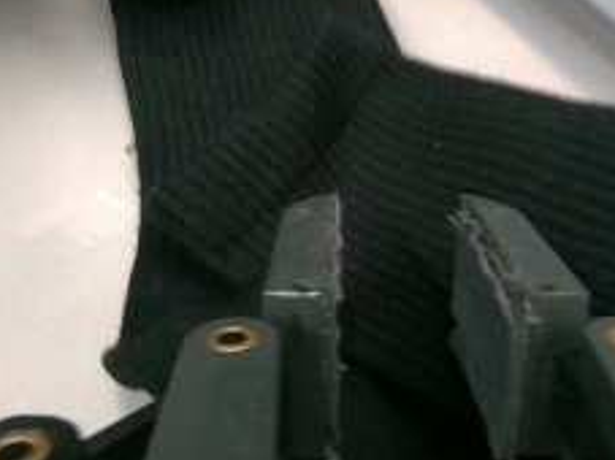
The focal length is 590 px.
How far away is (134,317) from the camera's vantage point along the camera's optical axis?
115 millimetres

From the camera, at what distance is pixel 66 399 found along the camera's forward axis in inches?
4.68

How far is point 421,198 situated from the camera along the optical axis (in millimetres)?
104

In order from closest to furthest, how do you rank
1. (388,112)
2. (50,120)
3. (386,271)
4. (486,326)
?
(486,326)
(386,271)
(388,112)
(50,120)

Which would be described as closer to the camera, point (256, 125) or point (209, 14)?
point (256, 125)

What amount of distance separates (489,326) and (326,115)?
0.224ft

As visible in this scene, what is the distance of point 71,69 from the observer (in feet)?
0.563

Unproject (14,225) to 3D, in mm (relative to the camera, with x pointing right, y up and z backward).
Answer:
(-71, 1, -147)

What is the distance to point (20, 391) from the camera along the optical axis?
0.415ft

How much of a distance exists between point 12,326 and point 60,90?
0.228 feet

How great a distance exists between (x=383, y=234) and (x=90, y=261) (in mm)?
74

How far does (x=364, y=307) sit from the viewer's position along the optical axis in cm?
10.0

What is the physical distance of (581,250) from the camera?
9.1 centimetres

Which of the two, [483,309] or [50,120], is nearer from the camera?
[483,309]

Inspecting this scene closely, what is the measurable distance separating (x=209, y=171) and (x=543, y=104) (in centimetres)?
6.8

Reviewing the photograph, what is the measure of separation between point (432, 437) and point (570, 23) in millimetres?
129

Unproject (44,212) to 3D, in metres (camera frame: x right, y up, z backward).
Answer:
(-0.064, 0.004, -0.148)

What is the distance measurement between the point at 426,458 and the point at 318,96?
0.079 meters

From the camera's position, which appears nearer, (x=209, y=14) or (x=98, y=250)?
(x=98, y=250)

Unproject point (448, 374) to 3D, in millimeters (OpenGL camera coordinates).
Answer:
(23, -23, -94)

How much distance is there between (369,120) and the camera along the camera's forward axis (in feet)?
0.417

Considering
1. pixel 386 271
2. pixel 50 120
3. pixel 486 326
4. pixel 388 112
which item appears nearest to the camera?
pixel 486 326

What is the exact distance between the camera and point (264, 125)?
0.425 ft
